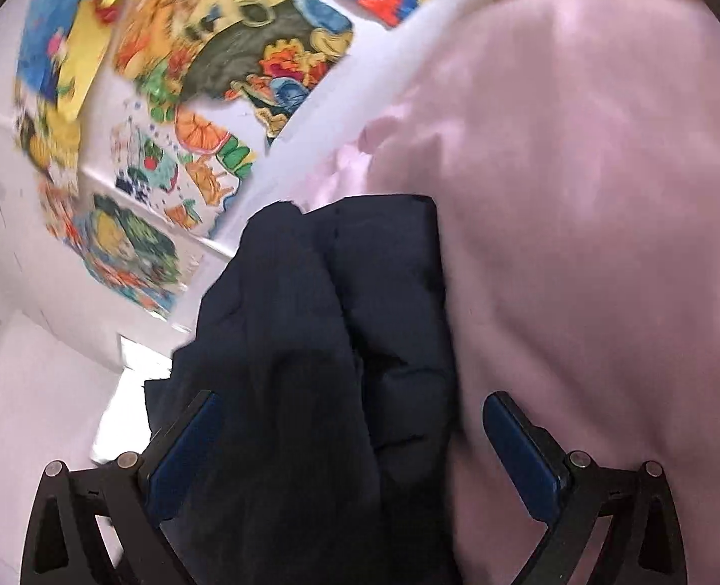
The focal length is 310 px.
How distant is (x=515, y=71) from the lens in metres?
0.100

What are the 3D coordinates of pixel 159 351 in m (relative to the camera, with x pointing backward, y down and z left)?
(-1.246, 0.274, 0.963)

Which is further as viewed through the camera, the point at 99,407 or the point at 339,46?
the point at 99,407

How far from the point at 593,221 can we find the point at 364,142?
30.6 centimetres

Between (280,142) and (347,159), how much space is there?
0.164m

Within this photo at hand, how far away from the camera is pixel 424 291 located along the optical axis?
0.445 ft

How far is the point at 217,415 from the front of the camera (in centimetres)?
9.7

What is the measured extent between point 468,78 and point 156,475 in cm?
22.7

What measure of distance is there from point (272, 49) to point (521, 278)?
42.5 cm

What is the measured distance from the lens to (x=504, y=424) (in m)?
0.083

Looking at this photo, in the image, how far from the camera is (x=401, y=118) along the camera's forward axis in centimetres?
26.2

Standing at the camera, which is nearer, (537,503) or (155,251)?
(537,503)

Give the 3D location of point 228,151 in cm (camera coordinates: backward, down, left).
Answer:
(-44.2, -23.6, 21.6)

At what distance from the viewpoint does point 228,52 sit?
1.003 feet

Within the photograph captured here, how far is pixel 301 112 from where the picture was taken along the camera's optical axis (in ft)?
1.286

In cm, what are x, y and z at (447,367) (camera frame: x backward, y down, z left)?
(-11.9, 3.0, -3.5)

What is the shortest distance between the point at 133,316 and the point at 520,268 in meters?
1.309

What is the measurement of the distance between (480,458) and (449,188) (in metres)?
0.120

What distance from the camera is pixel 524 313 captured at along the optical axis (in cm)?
9.0

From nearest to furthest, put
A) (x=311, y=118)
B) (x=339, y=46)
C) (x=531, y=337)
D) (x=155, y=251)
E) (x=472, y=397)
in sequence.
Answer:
(x=531, y=337) < (x=472, y=397) < (x=339, y=46) < (x=311, y=118) < (x=155, y=251)

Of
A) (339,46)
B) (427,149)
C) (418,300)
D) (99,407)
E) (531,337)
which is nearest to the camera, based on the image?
(531,337)

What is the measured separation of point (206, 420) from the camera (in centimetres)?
9.0

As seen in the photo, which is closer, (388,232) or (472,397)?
(472,397)
